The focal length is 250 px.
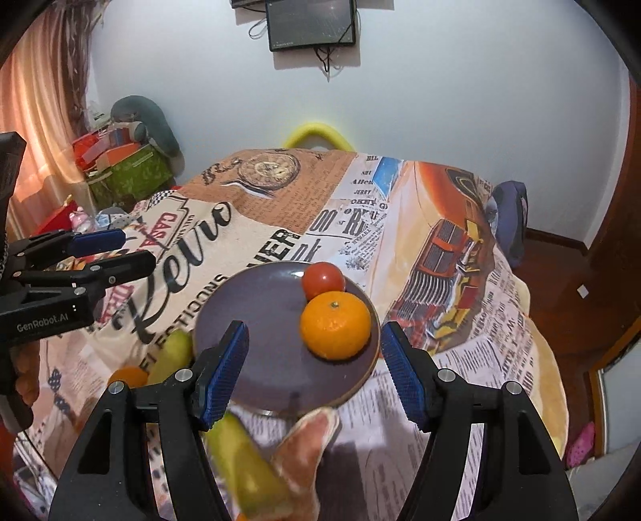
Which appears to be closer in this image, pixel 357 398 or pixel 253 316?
pixel 357 398

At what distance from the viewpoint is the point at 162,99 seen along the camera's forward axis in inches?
41.43

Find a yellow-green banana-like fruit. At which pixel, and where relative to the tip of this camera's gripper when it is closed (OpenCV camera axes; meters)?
(244, 465), offset (-0.049, 0.104, -0.002)

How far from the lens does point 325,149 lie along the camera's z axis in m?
1.16

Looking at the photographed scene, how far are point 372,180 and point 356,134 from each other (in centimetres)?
82.0

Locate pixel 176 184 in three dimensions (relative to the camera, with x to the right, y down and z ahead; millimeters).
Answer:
(-960, -571, 1496)

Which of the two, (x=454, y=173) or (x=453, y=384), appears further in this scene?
(x=454, y=173)

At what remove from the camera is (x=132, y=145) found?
3.427 feet

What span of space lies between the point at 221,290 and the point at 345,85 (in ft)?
3.66

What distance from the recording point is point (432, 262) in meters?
0.31

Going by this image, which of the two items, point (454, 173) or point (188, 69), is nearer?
point (454, 173)

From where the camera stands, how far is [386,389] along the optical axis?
20.1cm

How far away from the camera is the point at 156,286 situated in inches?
11.90

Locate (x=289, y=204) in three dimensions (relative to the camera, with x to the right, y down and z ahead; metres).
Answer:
(-0.043, -0.108, 0.432)

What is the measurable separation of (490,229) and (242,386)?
1.453 feet

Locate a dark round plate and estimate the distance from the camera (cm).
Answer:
(261,313), 27.2 cm

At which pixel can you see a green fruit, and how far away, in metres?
(172, 355), 0.199 metres

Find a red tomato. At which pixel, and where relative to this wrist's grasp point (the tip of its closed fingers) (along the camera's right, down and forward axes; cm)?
(323, 279), offset (0.9, -2.1, 12.9)

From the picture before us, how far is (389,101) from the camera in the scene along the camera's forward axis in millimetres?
935

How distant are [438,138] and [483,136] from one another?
0.848 feet

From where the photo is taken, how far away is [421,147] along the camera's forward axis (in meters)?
1.06
